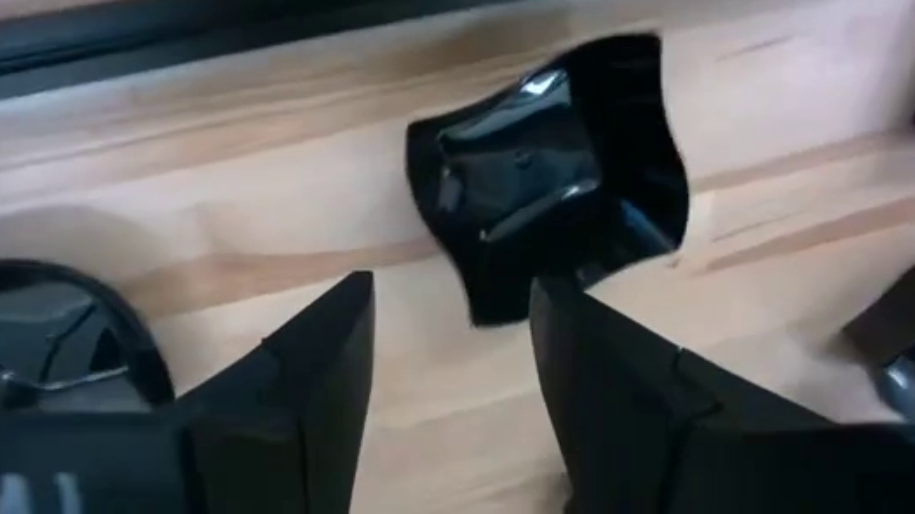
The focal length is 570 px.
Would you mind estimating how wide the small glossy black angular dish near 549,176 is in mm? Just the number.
83
